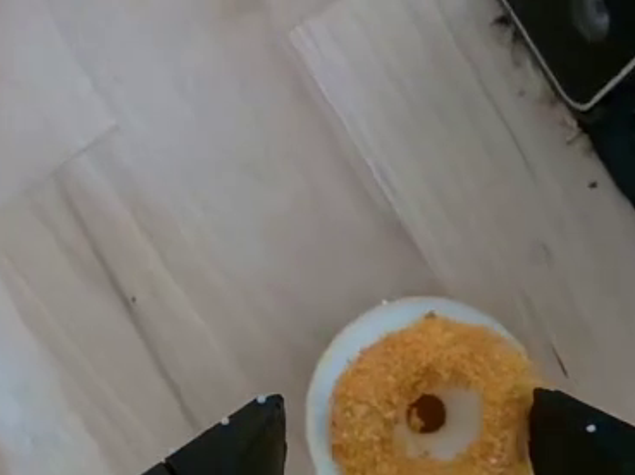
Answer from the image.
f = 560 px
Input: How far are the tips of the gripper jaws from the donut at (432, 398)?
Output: 0.9 centimetres
